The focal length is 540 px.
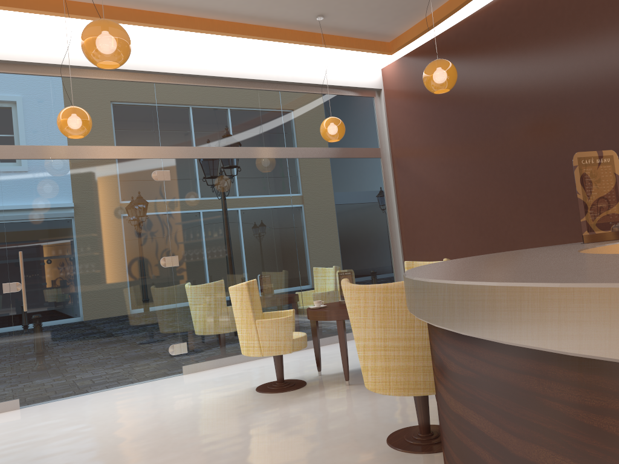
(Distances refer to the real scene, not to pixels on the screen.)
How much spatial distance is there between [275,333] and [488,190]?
10.4 ft

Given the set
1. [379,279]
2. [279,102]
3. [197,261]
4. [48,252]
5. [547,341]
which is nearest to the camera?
[547,341]

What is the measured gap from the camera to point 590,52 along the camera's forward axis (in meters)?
4.91

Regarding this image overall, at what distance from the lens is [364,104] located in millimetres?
7751

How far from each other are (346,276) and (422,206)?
248cm

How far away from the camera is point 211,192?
648cm

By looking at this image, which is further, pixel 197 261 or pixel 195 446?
pixel 197 261

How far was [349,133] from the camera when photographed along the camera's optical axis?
7.57m

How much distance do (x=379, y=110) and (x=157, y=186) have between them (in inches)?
138

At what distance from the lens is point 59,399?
17.9 feet

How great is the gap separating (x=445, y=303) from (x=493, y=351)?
0.13m

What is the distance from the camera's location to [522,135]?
5757 millimetres

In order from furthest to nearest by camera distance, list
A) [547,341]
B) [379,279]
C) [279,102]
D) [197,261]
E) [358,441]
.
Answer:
[379,279] > [279,102] > [197,261] > [358,441] > [547,341]

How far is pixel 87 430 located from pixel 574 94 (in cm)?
525

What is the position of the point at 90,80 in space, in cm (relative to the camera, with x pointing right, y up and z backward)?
(-241, 167, -592)

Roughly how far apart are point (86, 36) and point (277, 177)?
3860 millimetres

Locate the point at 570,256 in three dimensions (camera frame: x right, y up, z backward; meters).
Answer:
(0.70, -0.07, -1.43)

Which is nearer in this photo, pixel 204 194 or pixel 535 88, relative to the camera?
pixel 535 88

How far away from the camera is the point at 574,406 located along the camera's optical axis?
31.5 inches

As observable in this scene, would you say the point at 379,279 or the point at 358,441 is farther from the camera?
the point at 379,279

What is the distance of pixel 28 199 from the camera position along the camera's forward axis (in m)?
5.50

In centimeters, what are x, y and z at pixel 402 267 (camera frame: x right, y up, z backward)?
(134, -52, -770)

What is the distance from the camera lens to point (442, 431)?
1.43 m
